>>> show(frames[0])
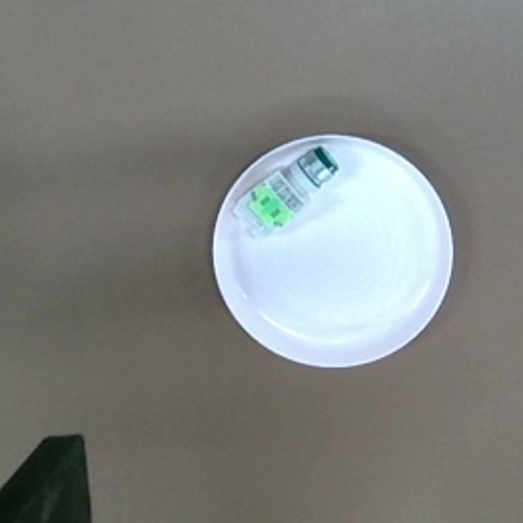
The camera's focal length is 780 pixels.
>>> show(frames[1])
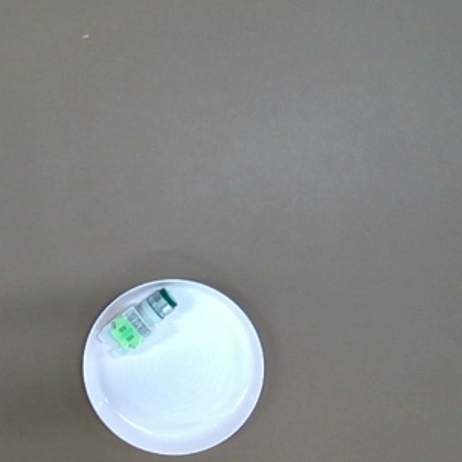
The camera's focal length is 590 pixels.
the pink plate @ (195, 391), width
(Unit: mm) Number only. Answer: 186
